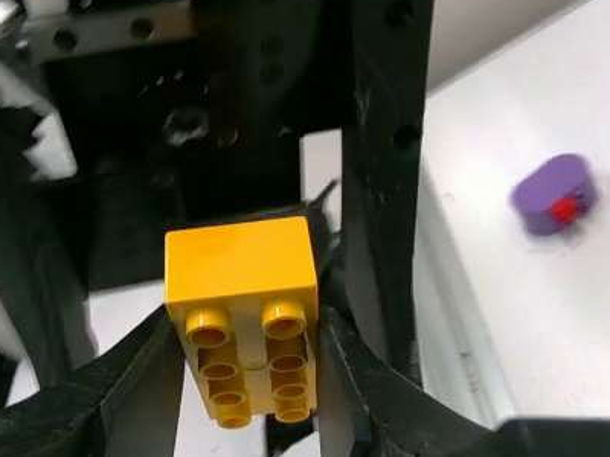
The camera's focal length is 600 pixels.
[request] hey which is further back, the point at (x=32, y=35) or the yellow-orange rectangular plastic lego brick located at (x=241, y=306)
[reply] the point at (x=32, y=35)
[request] Is it the point at (x=183, y=113) or the point at (x=238, y=281) that's closer to the camera?
[reply] the point at (x=238, y=281)
[request] what is distance between the point at (x=421, y=210) and the point at (x=238, y=281)
Give it in inches. Round it.
[reply] approx. 19 inches
